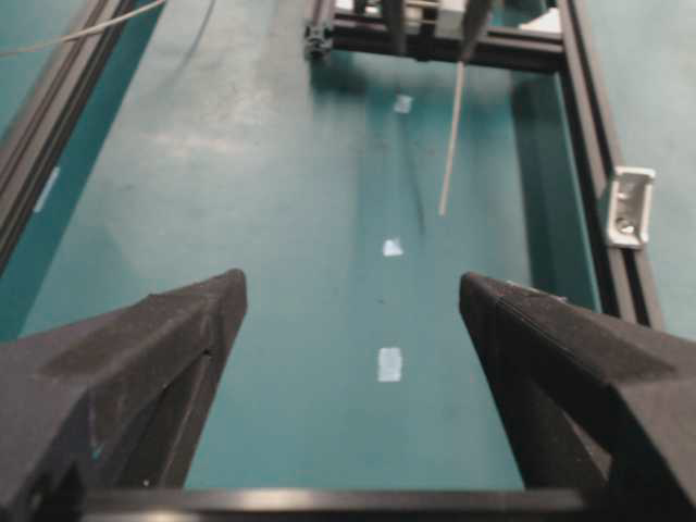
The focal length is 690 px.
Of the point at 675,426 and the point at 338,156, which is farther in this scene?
the point at 338,156

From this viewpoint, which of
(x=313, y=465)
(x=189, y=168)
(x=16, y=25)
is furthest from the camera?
(x=16, y=25)

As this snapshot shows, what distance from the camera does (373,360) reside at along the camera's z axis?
0.325 meters

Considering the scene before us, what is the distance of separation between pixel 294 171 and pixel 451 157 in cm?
9.6

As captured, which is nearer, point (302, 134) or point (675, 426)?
point (675, 426)

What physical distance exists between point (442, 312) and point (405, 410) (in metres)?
0.059

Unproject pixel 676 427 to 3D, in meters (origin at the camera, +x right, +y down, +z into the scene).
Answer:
(0.042, 0.021, 0.085)

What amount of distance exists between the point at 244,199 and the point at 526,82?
8.64 inches

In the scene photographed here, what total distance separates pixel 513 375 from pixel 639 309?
8.04 inches

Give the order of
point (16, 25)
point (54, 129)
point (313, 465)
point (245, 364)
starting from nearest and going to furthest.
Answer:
1. point (313, 465)
2. point (245, 364)
3. point (54, 129)
4. point (16, 25)

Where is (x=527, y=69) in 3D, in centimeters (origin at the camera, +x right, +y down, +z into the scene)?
(12.6, -12.4, 45.9)

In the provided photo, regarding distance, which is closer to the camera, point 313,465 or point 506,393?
point 506,393

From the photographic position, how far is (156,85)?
1.457 ft

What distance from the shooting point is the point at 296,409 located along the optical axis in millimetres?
307

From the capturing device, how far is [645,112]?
46.1 cm

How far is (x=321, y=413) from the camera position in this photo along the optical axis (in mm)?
306

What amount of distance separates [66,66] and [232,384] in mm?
219

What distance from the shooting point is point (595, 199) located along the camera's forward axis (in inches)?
14.03

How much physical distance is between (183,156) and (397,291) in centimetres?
15.2

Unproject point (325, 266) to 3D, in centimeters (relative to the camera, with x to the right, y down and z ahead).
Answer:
(-0.6, 0.5, 35.9)

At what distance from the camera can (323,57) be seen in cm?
47.5

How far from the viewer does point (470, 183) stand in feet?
1.332

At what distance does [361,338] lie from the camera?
333 millimetres
